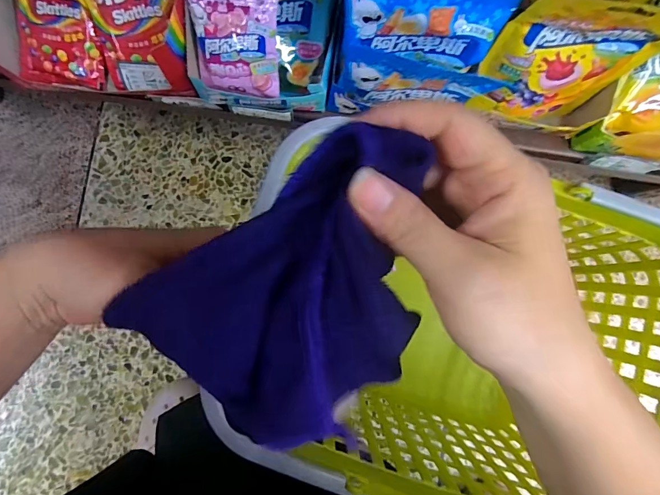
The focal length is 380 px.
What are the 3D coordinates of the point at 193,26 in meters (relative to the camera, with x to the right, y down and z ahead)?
(-0.117, -0.190, 0.308)

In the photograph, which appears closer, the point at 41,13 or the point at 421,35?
the point at 421,35

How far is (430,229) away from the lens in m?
0.132

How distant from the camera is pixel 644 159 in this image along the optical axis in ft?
1.270

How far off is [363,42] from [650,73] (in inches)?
10.48

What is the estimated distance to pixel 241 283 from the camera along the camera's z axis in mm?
139

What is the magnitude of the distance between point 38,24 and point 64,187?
0.233 m

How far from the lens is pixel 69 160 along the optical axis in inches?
19.67

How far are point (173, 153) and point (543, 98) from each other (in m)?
0.447

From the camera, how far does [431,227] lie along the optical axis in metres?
0.132

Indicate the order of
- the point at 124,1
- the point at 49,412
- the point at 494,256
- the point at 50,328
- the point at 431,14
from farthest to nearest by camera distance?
the point at 49,412 > the point at 124,1 > the point at 431,14 > the point at 50,328 > the point at 494,256

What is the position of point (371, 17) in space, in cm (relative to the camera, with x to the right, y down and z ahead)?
(3.0, -17.0, 27.5)

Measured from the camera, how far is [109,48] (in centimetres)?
33.3

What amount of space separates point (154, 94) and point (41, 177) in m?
0.276

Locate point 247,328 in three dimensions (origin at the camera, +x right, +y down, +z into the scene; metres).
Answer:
(-0.031, 0.030, 0.140)

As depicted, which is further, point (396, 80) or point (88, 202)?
point (88, 202)

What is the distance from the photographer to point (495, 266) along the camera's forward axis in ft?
0.421

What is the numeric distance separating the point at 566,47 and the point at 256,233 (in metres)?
0.308

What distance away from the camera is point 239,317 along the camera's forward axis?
14.0 cm

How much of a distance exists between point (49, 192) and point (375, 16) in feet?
1.603

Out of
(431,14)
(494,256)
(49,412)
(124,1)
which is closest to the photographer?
(494,256)

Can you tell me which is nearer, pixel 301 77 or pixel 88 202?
pixel 301 77

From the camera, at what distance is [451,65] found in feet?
1.004
